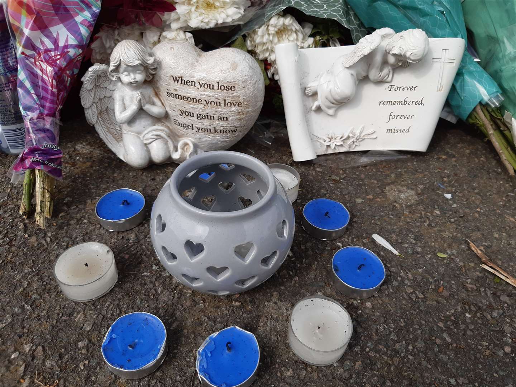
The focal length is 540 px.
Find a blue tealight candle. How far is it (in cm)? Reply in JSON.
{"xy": [135, 345], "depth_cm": 33.1}
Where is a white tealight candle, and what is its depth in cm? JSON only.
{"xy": [319, 330], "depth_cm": 34.4}
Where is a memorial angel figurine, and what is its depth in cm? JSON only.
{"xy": [131, 109], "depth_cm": 43.1}
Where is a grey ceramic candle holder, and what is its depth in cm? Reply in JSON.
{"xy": [221, 223], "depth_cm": 31.4}
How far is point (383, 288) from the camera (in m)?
0.377
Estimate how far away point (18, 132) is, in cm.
46.2
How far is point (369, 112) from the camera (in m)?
0.470
